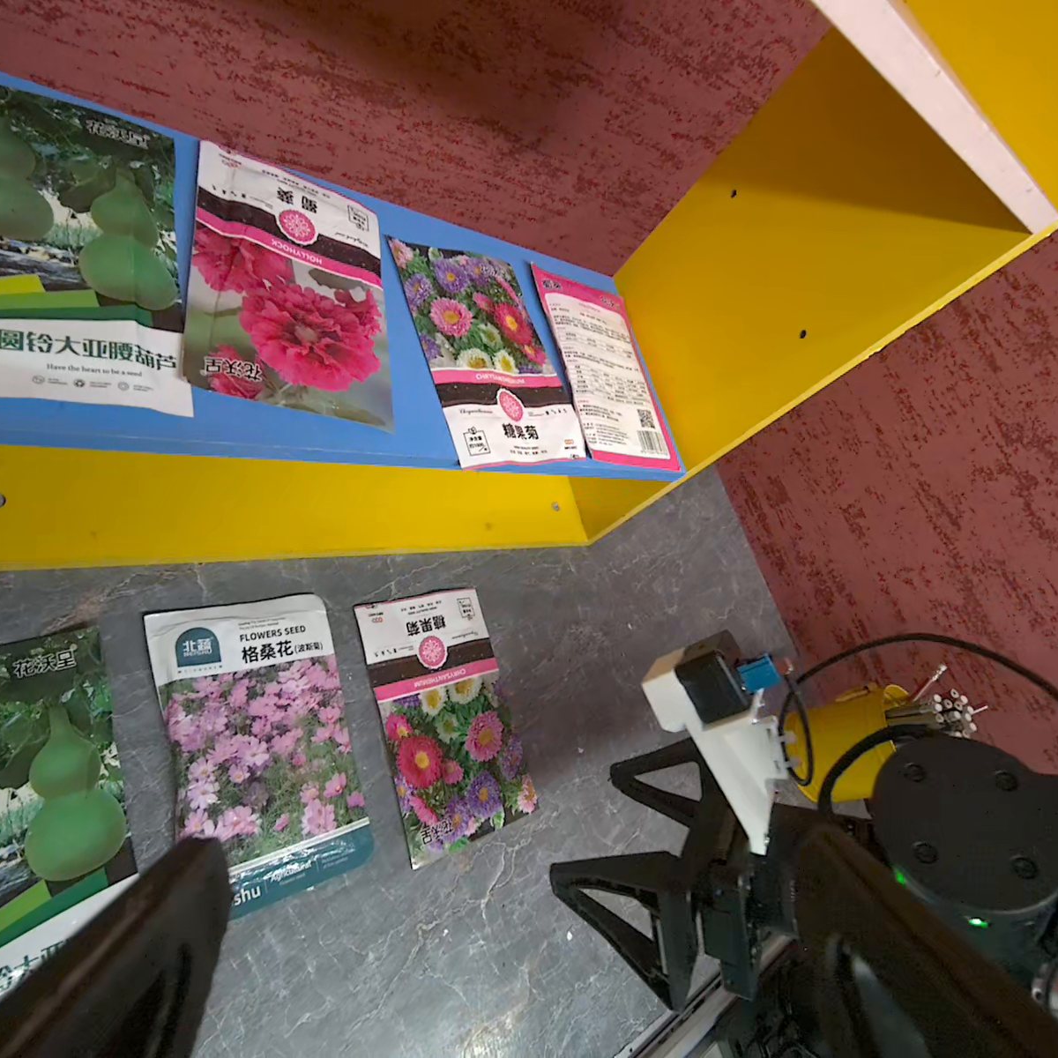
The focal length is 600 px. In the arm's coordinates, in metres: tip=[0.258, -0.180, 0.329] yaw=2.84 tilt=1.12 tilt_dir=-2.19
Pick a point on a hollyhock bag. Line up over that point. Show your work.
Hollyhock bag: pixel (293, 292)
Going straight down, the gripper lands at: (196, 902)
Gap right in the picture: about -0.042 m, after correcting for the viewing angle (in raw pixels, the point is right of the landing spot)
Gap up in the picture: about 0.282 m
Picture right, in the arm's axes = (cos(yaw), sin(yaw)) = (cos(2.84), sin(2.84)) = (-0.955, 0.297)
Picture up, in the arm's axes = (-sin(yaw), cos(yaw)) = (-0.297, -0.955)
Move = gap right * picture right + gap up * picture up = -0.042 * (-0.955, 0.297) + 0.282 * (-0.297, -0.955) = (-0.044, -0.282) m
New position = tip + move = (0.258, -0.180) + (-0.044, -0.282) = (0.214, -0.462) m
Length of the move = sqrt((-0.044)^2 + (-0.282)^2) = 0.285 m
Lined up already (within 0.02 m)? 0.285 >= 0.02, so no
